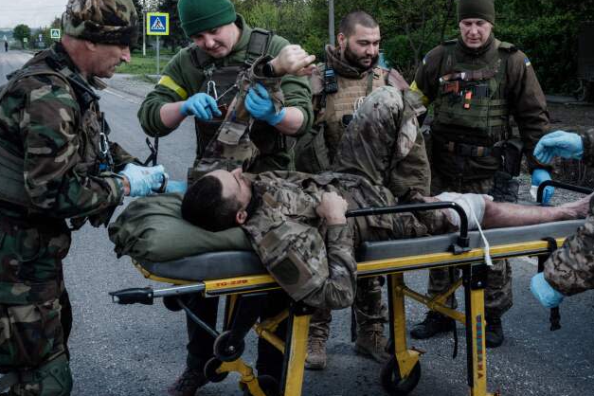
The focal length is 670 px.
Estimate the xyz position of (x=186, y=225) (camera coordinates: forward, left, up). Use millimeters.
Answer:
(2599, 435, -110)

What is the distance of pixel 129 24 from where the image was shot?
2.64m

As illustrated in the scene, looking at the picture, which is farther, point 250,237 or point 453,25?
point 453,25

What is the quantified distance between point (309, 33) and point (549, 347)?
80.2ft

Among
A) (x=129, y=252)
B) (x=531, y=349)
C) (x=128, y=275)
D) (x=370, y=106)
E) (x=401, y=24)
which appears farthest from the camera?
(x=401, y=24)

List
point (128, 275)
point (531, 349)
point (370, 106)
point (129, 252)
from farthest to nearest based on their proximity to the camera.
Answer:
point (128, 275) → point (531, 349) → point (370, 106) → point (129, 252)

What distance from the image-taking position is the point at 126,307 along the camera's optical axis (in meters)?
4.77

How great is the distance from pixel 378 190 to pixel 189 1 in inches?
51.4

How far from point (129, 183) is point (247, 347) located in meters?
1.74

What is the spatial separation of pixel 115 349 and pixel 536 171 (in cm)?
278

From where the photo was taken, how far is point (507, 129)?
4456 millimetres

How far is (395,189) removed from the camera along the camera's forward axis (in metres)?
3.51

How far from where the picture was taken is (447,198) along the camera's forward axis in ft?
11.0

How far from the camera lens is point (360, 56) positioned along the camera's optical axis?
3.97 metres

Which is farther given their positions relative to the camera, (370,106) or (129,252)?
(370,106)

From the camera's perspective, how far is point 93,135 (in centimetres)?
269

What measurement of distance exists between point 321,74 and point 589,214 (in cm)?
218

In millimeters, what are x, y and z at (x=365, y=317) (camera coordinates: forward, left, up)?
(4043, -415, -729)

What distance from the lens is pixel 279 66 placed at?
293 cm

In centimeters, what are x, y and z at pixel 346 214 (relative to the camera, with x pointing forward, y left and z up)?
(274, -20, -7)

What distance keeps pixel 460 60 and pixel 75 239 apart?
13.1ft

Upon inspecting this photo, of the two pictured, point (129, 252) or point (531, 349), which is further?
point (531, 349)

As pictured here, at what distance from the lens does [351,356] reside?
13.2 feet
